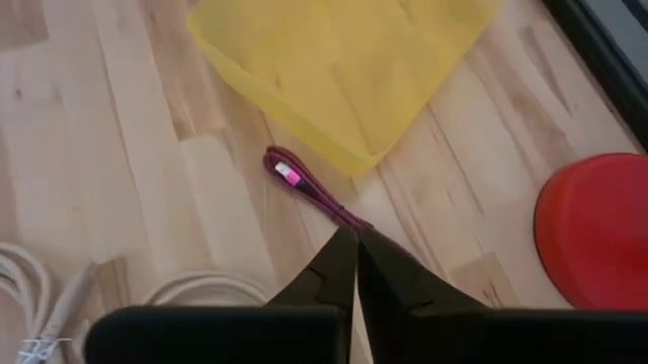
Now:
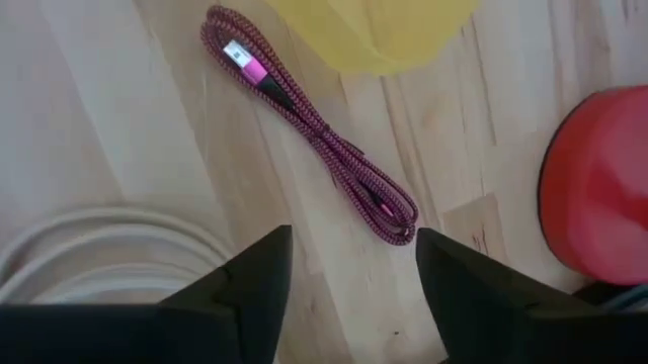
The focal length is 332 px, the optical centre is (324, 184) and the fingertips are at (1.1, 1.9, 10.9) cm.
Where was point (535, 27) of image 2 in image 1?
[493, 129]
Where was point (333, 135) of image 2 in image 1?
[346, 212]
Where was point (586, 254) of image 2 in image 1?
[585, 289]
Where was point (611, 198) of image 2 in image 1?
[595, 244]
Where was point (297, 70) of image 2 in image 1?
[321, 175]
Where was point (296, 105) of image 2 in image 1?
[320, 196]
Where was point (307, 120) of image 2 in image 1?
[328, 204]
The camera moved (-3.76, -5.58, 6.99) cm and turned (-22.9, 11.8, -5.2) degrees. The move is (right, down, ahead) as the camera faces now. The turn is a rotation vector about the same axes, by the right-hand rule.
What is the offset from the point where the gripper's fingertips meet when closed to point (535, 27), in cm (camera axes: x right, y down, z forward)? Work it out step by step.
Match in image 1: (493, 129)
Lens distortion: small
Corrected for the turn = (493, 129) rotated by (22.9, -11.8, 5.2) degrees = (442, 1)
Parallax in x = 442 - 535 = -93 px
Pixels from centre = 442 - 324 = 118 px
Depth = (focal length * move right - pixels from centre * move ahead) / parallax = (332 * (-3.76) - 118 * 6.99) / (-93) = (-1248.32 - 824.82) / (-93) = -2073.14 / (-93) = 22.3 cm
Right of the camera ~ 14.3 cm
Down from the camera ~ -10.7 cm
Offset = (right, down, depth) - fingertips = (14.3, -10.7, 22.3) - (1.1, 1.9, 10.9) = (13.2, -12.6, 11.4) cm
Would closing now pinch that exact spot? no
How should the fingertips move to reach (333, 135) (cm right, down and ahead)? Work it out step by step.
Match in image 1: (346, 212)
Lens distortion: small
Corrected for the turn = (346, 212) rotated by (22.9, -11.8, 5.2) degrees = (279, 74)
Parallax in y = 74 - 135 = -61 px
Pixels from centre = 74 - 184 = -110 px
Depth = (focal length * move down - pixels from centre * move ahead) / parallax = (332 * (-5.58) - (-110) * 6.99) / (-61) = (-1852.56 - (-768.9)) / (-61) = -1083.66 / (-61) = 17.8 cm
Right of the camera = (x - centre x) * depth / focal length = (333 - 324) * 17.8 / 332 = 0.5 cm
Down from the camera = (y - centre y) * depth / focal length = (135 - 184) * 17.8 / 332 = -2.6 cm
Offset = (right, down, depth) - fingertips = (0.5, -2.6, 17.8) - (1.1, 1.9, 10.9) = (-0.6, -4.5, 6.9) cm
Would closing now pinch that exact spot? no
